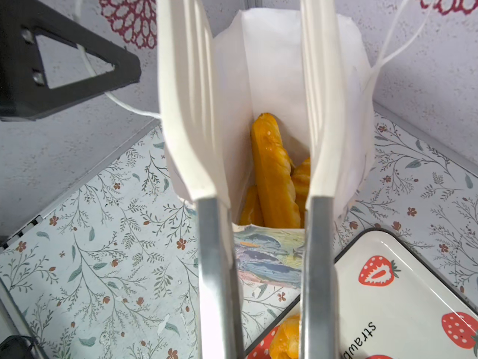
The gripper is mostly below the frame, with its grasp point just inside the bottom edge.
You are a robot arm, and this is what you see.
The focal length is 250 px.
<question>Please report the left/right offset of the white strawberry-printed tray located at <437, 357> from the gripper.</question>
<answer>Right: 24.2 cm.</answer>
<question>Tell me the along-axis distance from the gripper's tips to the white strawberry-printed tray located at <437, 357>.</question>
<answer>Approximately 16.9 cm.</answer>
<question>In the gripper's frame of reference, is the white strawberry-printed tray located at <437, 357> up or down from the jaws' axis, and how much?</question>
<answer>Down: 25.2 cm.</answer>
